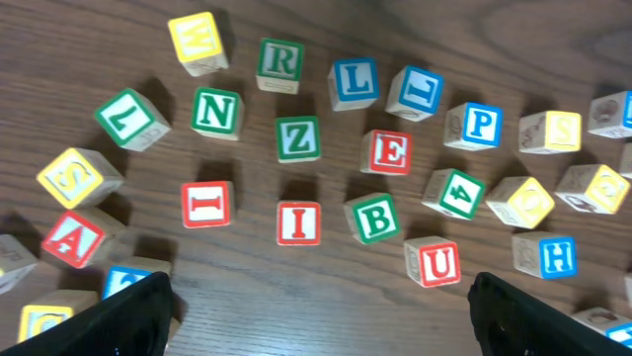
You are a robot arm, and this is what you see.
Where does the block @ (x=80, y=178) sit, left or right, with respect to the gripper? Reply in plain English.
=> Aligning the TCP with the block @ (x=80, y=178) requires a shift to the left.
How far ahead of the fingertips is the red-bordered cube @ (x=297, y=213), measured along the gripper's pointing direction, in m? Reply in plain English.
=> To be level with the red-bordered cube @ (x=297, y=213), the gripper must still advance 0.120 meters.
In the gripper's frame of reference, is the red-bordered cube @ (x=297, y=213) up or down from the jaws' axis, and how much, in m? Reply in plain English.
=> The up/down offset of the red-bordered cube @ (x=297, y=213) from the tool axis, in gripper coordinates, is 0.049 meters down.
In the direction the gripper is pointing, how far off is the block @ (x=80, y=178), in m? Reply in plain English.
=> In the pointing direction, the distance still to close between the jaws and the block @ (x=80, y=178) is 0.116 meters.
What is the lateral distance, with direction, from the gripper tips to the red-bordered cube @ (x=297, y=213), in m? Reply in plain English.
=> Laterally, the red-bordered cube @ (x=297, y=213) lies away from the gripper tips by 0.014 meters left.
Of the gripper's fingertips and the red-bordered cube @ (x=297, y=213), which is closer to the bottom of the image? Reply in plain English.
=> The gripper's fingertips are nearer the bottom of the image than the red-bordered cube @ (x=297, y=213).
